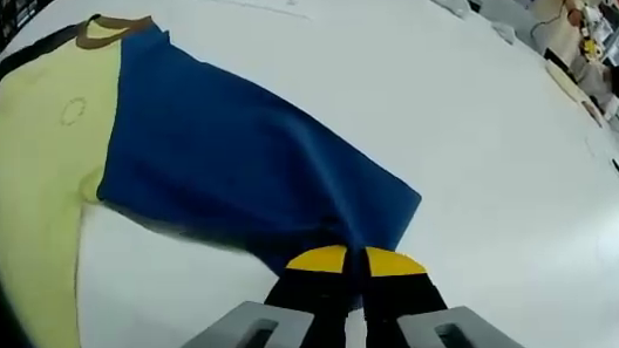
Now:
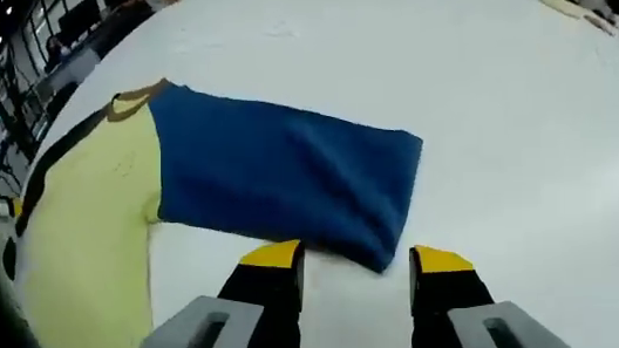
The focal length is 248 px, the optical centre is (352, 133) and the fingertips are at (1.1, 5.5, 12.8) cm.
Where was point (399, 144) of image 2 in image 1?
[398, 194]
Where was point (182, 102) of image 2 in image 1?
[158, 52]
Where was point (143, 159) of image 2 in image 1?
[96, 109]
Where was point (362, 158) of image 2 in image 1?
[358, 195]
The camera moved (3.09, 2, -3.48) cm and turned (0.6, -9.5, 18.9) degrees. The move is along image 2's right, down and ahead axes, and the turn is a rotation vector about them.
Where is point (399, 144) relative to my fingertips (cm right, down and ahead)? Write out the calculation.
Match in image 1: (398, 194)
Lens distortion: small
Without the rotation = (398, 194) rotated by (-0.6, 9.5, -18.9) degrees = (461, 174)
Parallax in x = 461 - 399 = 62 px
Pixels from centre = 461 - 352 = 109 px
Depth = (focal length · move right - pixels from centre · move ahead) / parallax = (248 · 3.09 - 109 · (-3.48)) / 62 = (766.32 - (-379.32)) / 62 = 1145.64 / 62 = 18.5 cm
Right of the camera = (x - centre x) · depth / focal length = (399 - 352) · 18.5 / 248 = 3.5 cm
Down from the camera = (y - centre y) · depth / focal length = (144 - 133) · 18.5 / 248 = 0.8 cm
Offset = (right, down, depth) - fingertips = (3.5, 0.8, 18.5) - (1.1, 5.5, 12.8) = (2.4, -4.7, 5.7) cm
Would the fingertips close on that exact spot? no
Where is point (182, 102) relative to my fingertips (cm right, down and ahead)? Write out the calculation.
Match in image 1: (158, 52)
Lens distortion: too large to triangulate
Depth ≈ 23.9 cm
Right of the camera ≈ -19.9 cm
Down from the camera ≈ -3.6 cm
Offset = (right, down, depth) - fingertips = (-19.9, -3.6, 23.9) - (1.1, 5.5, 12.8) = (-21.0, -9.1, 11.1) cm
Would the fingertips close on that exact spot? no
